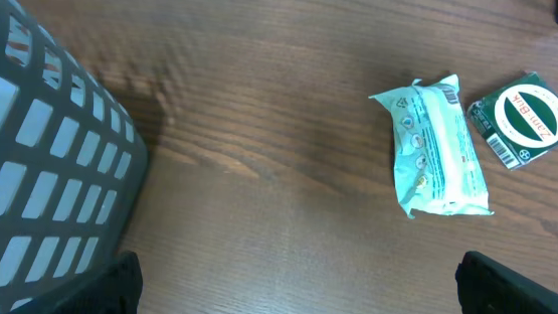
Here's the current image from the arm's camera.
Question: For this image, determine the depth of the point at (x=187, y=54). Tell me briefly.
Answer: Seen from the camera, the point at (x=187, y=54) lies at a depth of 35.0cm.

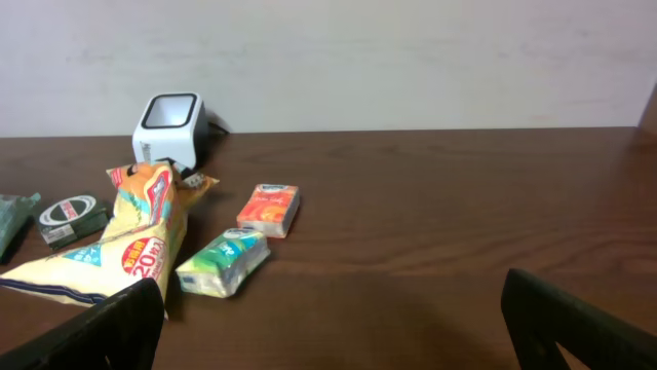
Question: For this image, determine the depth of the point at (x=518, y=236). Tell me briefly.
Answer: Seen from the camera, the point at (x=518, y=236) lies at a depth of 36.2cm.

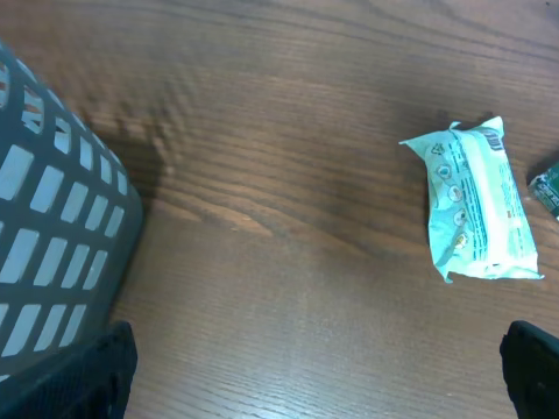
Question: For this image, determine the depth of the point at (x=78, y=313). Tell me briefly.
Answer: Seen from the camera, the point at (x=78, y=313) lies at a depth of 25.5cm.

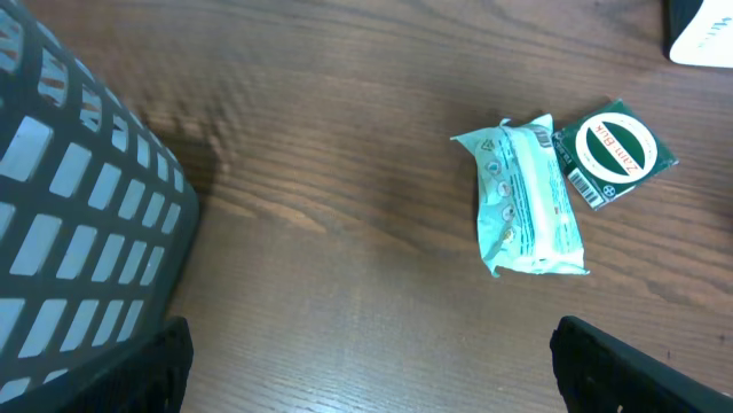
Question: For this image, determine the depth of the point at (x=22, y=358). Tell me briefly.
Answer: Seen from the camera, the point at (x=22, y=358) lies at a depth of 16.0cm.

